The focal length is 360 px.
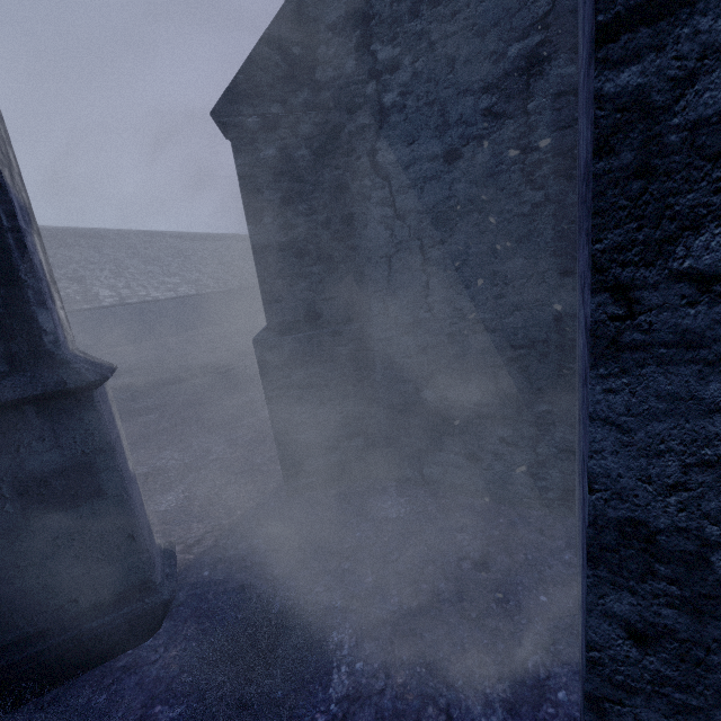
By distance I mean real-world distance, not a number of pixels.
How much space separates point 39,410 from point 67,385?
269 millimetres

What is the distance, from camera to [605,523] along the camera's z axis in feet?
4.82

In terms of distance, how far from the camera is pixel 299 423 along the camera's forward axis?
4848 mm

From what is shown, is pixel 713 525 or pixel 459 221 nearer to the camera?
pixel 713 525

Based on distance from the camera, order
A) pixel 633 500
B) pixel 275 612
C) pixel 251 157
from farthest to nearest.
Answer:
pixel 251 157 > pixel 275 612 > pixel 633 500

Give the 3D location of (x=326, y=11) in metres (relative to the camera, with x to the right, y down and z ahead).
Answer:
(-0.37, -3.75, 3.87)

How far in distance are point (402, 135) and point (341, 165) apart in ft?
2.58

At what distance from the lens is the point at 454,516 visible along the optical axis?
4258mm

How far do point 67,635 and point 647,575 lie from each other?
4.07m

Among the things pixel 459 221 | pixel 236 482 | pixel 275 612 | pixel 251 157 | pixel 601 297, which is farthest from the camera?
pixel 236 482

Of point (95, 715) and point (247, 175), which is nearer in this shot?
point (95, 715)

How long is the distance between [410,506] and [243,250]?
41.3m

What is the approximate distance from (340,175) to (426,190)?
110cm

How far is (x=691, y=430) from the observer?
4.11 feet

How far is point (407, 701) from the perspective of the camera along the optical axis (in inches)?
98.7

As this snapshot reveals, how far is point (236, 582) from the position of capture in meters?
3.70

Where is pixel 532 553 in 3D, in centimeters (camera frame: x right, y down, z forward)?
(171, 193, 360)

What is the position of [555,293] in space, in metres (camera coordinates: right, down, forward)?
(1.90, -0.65, 3.51)

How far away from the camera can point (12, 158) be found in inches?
109

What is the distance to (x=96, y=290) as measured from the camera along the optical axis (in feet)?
82.0

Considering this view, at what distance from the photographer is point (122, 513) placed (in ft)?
9.98

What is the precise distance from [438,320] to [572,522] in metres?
2.65
